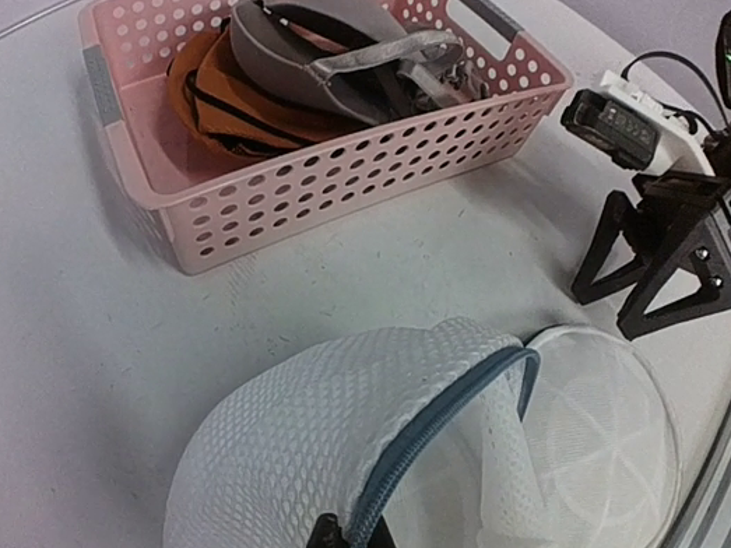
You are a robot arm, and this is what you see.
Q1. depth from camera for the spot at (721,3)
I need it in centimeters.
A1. 41.5 centimeters.

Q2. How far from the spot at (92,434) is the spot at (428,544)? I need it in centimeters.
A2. 17.6 centimeters.

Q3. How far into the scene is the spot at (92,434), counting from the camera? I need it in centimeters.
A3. 21.1 centimeters.

